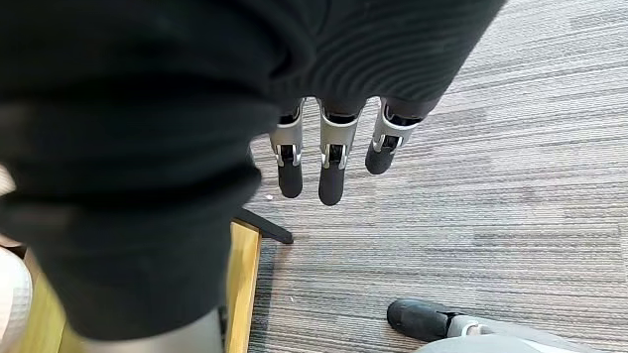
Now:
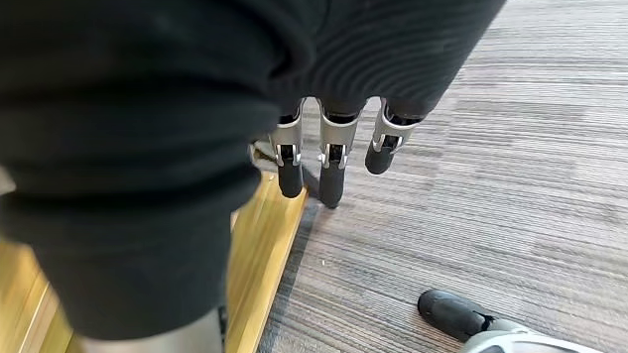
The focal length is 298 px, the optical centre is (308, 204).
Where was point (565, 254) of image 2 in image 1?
[501, 239]
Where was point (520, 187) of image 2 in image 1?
[448, 189]
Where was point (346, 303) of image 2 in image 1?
[322, 335]
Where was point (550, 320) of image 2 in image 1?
[506, 303]
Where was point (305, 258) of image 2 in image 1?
[273, 299]
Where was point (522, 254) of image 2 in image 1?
[466, 248]
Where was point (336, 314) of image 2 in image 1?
[315, 348]
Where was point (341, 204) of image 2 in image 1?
[297, 238]
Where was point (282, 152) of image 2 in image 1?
on the gripper
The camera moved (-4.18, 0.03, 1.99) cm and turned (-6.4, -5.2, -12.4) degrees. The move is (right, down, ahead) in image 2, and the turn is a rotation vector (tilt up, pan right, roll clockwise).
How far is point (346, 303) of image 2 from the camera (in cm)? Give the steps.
Same point in image 1: (322, 335)
Lens distortion: small
With the camera's turn undone = (322, 335) rotated by (6.4, 5.2, 12.4) degrees = (324, 300)
Shift in x = 324 - 346 = -22 px
Pixels from centre = 324 - 308 = 16 px
Depth = (focal length * move right - pixels from centre * move ahead) / shift = (298 * (-4.18) - 16 * 1.99) / (-22) = (-1245.64 - 31.84) / (-22) = -1277.48 / (-22) = 58.1 cm
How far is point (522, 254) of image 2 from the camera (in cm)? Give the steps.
Same point in image 1: (466, 248)
Lens distortion: small
With the camera's turn undone = (466, 248) rotated by (6.4, 5.2, 12.4) degrees = (489, 253)
Shift in x = 489 - 522 = -33 px
Pixels from centre = 489 - 308 = 181 px
Depth = (focal length * move right - pixels from centre * move ahead) / shift = (298 * (-4.18) - 181 * 1.99) / (-33) = (-1245.64 - 360.19) / (-33) = -1605.83 / (-33) = 48.7 cm
